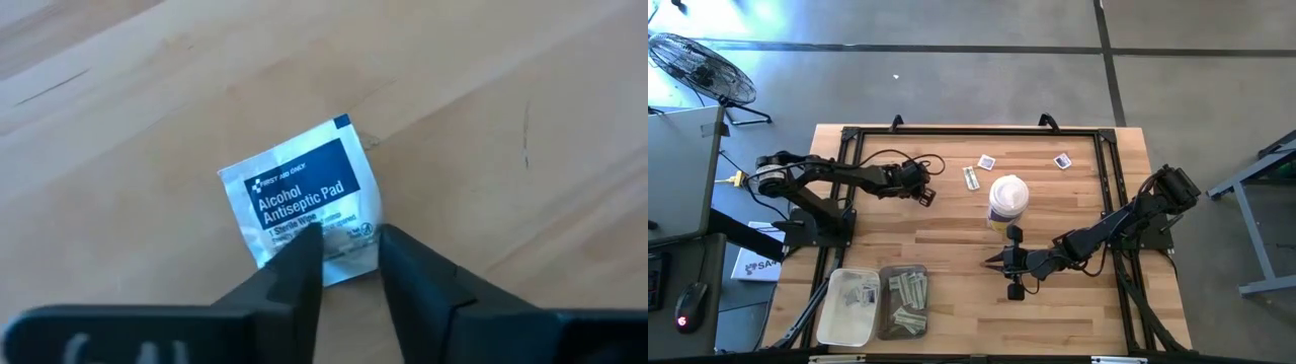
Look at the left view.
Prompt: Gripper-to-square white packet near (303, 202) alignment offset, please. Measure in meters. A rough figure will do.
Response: Left by 0.02m, up by 0.01m

